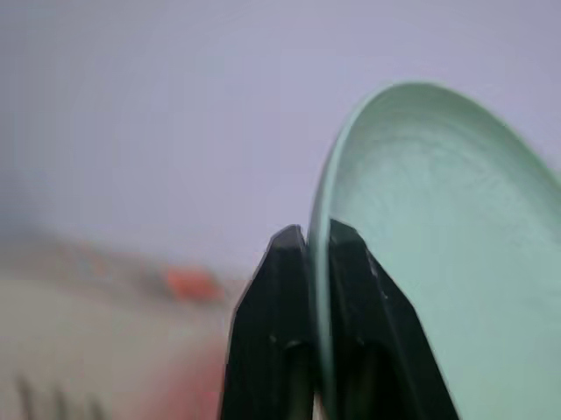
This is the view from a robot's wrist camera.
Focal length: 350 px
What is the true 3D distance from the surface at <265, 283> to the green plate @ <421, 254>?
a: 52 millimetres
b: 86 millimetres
b
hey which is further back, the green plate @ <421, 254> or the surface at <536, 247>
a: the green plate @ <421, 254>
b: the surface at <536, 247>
b
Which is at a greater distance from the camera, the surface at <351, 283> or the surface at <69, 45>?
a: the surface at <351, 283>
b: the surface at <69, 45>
b
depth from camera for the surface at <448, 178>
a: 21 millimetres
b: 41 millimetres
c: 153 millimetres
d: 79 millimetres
c
